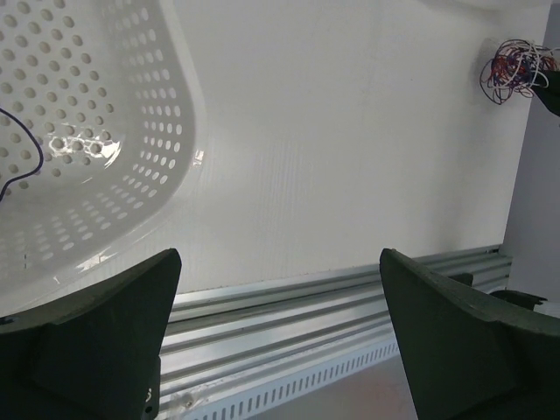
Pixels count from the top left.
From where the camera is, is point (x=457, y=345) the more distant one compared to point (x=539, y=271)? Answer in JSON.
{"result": false}
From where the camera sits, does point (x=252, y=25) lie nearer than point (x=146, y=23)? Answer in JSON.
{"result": false}
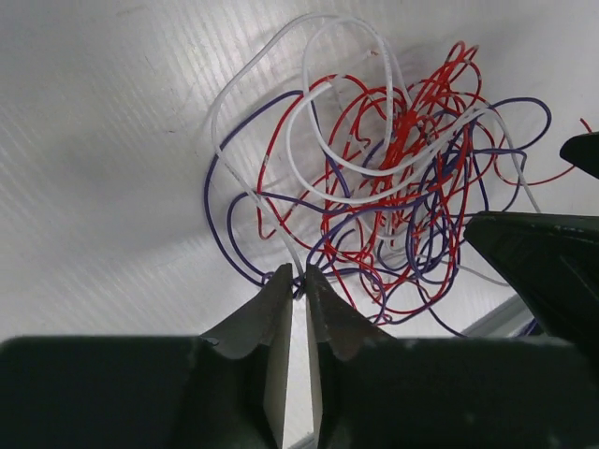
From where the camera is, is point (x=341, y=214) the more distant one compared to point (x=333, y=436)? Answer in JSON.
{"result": true}
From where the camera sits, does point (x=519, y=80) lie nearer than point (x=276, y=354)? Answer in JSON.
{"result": false}
